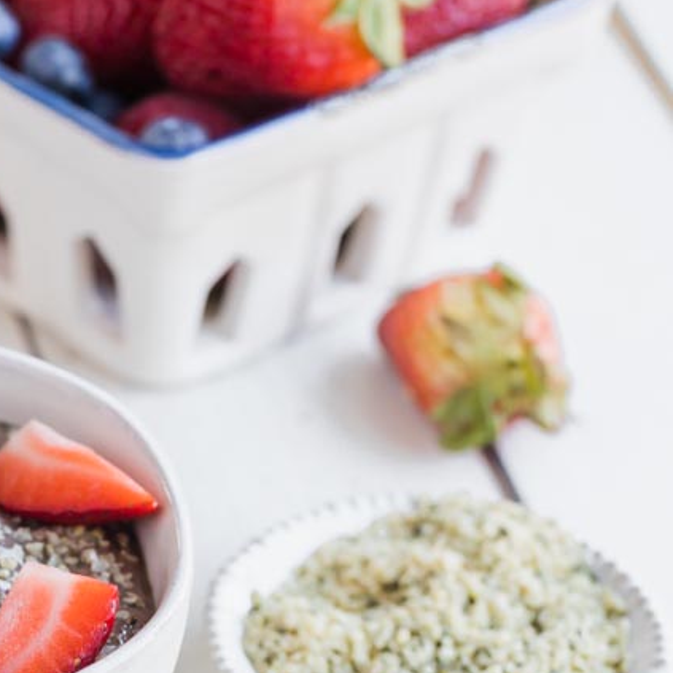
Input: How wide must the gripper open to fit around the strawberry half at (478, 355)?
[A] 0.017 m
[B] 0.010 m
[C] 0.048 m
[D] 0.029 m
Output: [D] 0.029 m
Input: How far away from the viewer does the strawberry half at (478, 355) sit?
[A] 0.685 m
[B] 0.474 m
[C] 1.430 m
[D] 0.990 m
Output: [B] 0.474 m
